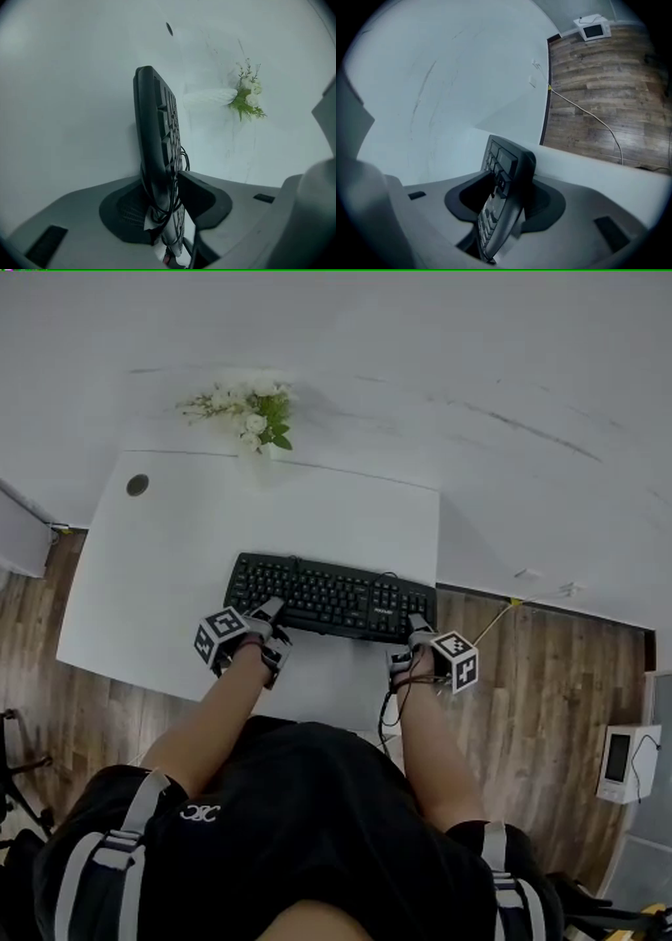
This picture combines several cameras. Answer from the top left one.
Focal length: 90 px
Query: Camera-to-point at (195, 165) range (centimeters)?
Result: 50.5
Query: For this image, is the camera closer to the point at (152, 162) or not, when compared with the point at (135, 59)? Write 1 for yes and 0 for no.
Result: 1
Query: The point at (209, 69) is how far from the camera (centimeters)?
Result: 34.6
Query: What's the depth of the point at (108, 159) in this frame (centimeters)?
Result: 9.1
